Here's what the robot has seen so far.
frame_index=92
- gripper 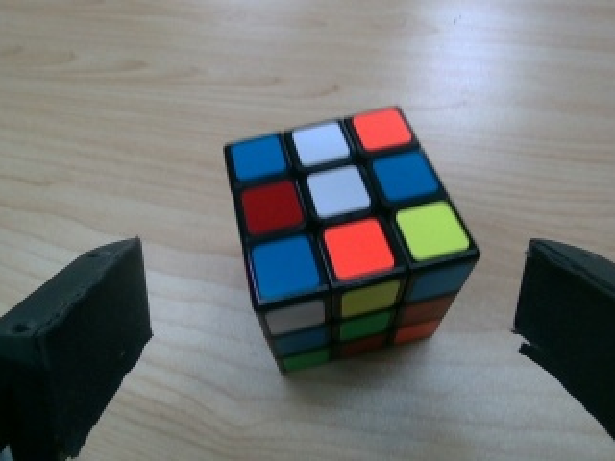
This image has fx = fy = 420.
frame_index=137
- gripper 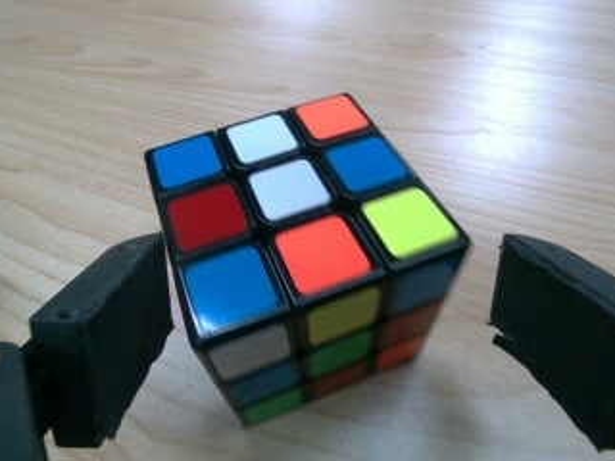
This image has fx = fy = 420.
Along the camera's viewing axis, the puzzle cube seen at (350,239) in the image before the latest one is 10.4 cm out.
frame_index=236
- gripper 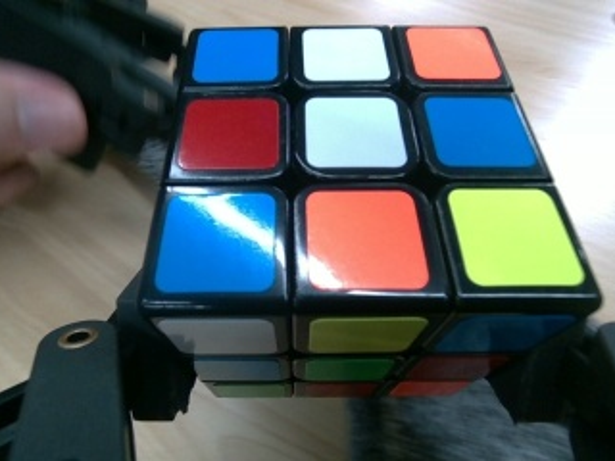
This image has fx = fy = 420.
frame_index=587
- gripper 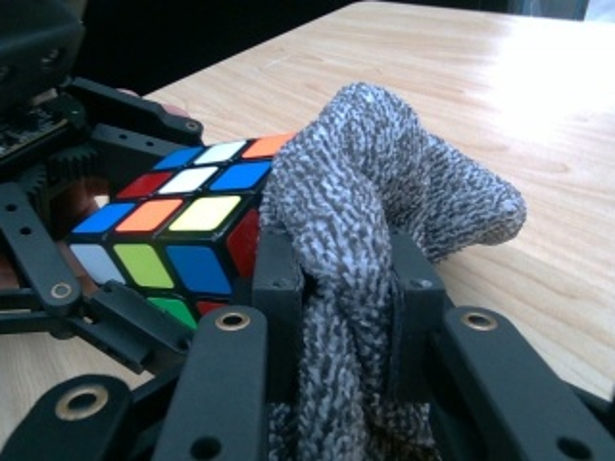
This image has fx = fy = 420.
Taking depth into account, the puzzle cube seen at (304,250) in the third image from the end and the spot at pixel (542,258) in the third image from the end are 4.6 cm apart.
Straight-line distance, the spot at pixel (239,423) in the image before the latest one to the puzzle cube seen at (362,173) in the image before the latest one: 11.5 cm.
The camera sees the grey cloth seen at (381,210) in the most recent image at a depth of 8.5 cm.
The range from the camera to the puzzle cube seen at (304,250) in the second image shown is 7.2 cm.
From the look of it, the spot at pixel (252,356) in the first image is 14.7 cm from the camera.
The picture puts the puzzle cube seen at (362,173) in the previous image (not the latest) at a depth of 6.0 cm.
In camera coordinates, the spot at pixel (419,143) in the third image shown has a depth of 6.4 cm.
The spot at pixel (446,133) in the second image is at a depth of 18.8 cm.
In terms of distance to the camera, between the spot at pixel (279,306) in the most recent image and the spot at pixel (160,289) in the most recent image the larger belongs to the spot at pixel (160,289) in the most recent image.
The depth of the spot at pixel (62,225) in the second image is 16.2 cm.
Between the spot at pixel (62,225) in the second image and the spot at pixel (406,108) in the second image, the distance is 15.9 cm.
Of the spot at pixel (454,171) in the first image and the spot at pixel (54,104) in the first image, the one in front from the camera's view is the spot at pixel (454,171) in the first image.
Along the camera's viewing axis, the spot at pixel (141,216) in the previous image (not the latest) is 19.7 cm out.
